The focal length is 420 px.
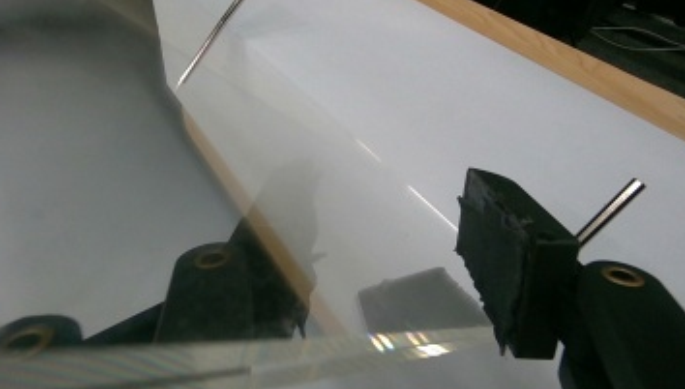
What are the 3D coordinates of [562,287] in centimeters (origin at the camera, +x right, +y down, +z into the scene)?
(3.8, 1.6, 7.4)

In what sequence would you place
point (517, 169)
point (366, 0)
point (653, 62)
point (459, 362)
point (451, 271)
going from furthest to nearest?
point (653, 62)
point (366, 0)
point (517, 169)
point (451, 271)
point (459, 362)

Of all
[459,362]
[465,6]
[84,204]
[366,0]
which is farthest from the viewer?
[465,6]

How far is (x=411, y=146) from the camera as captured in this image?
26.3 cm

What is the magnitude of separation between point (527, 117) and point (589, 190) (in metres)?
0.07

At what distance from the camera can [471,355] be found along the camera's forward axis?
6.78 inches

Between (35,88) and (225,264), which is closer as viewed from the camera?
(225,264)

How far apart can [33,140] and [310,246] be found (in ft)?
0.64

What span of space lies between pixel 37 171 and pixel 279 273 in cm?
23.9

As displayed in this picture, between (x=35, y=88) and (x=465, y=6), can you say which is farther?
(x=465, y=6)

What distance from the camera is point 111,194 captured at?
0.23 metres

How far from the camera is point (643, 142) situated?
0.27m

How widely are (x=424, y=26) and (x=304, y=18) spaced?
0.11m

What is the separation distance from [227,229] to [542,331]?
17.0 centimetres

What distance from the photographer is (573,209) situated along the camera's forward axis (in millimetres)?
230

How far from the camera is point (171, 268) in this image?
0.20 meters

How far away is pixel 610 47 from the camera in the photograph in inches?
65.12

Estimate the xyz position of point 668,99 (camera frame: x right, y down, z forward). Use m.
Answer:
(0.264, -0.077, 0.336)

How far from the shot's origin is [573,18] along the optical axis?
5.388 ft

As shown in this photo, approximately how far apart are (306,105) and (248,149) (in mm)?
58

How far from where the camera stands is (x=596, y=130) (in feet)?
0.91

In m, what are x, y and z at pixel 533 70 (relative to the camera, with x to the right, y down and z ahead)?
(0.149, -0.097, 0.326)

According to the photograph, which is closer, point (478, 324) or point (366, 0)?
point (478, 324)
